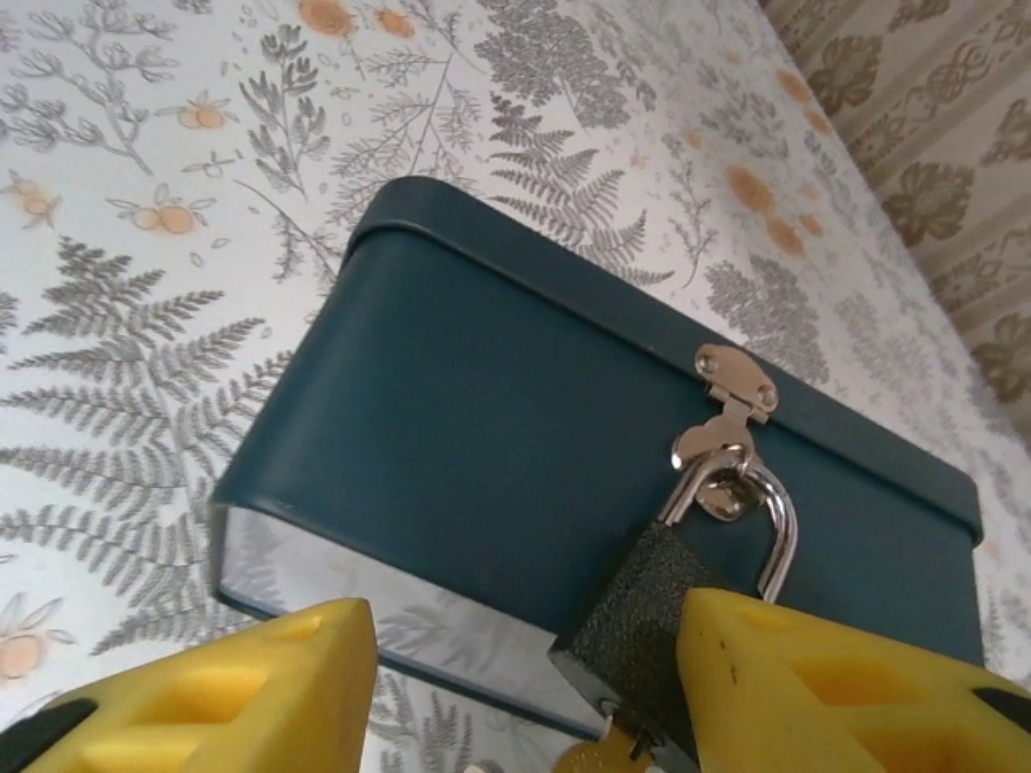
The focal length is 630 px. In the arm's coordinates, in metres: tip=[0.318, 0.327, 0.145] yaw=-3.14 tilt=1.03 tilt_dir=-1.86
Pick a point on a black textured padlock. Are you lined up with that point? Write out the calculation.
Black textured padlock: at (645, 620)
Going straight down, the gripper lands at: (511, 631)
Offset right in the image ≈ 0.018 m
Offset up in the image ≈ 0.001 m
Image right, in the arm's axes = (cos(yaw), sin(yaw)) = (cos(-3.14), sin(-3.14)) = (-1.000, -0.002)
Image up, in the arm's axes = (-sin(yaw), cos(yaw)) = (0.002, -1.000)
Move = offset right × image right + offset up × image up = 0.018 × (-1.000, -0.002) + 0.001 × (0.002, -1.000) = (-0.018, -0.001) m
Target = tip + move = (0.318, 0.327) + (-0.018, -0.001) = (0.300, 0.326) m
Length of the move = √((-0.018)² + (-0.001)²) = 0.018 m
Lined up (within 0.02 m)? 0.018 < 0.02, so yes
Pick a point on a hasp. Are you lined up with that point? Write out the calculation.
Hasp: at (733, 387)
Going straight down, the gripper lands at: (511, 631)
Offset right in the image ≈ 0.050 m
Offset up in the image ≈ 0.051 m
Image right, in the arm's axes = (cos(yaw), sin(yaw)) = (cos(-3.14), sin(-3.14)) = (-1.000, -0.002)
Image up, in the arm's axes = (-sin(yaw), cos(yaw)) = (0.002, -1.000)
Move = offset right × image right + offset up × image up = 0.050 × (-1.000, -0.002) + 0.051 × (0.002, -1.000) = (-0.050, -0.051) m
Target = tip + move = (0.318, 0.327) + (-0.050, -0.051) = (0.268, 0.276) m
Length of the move = √((-0.050)² + (-0.051)²) = 0.071 m
Lined up (within 0.02 m)? 0.071 ≥ 0.02, so no
